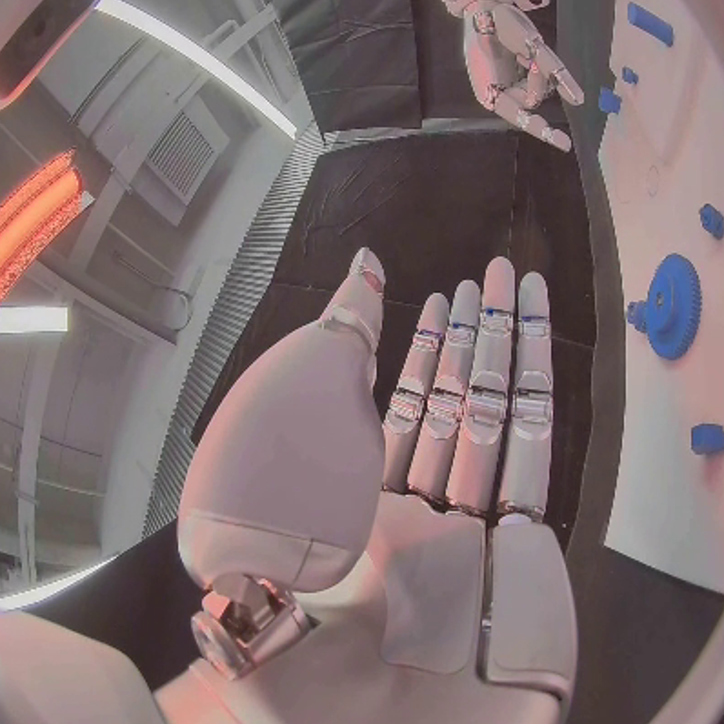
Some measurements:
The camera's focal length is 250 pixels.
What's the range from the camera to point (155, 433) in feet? 4.4 ft.
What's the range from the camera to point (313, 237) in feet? 3.6 ft.
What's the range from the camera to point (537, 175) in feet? 2.4 ft.
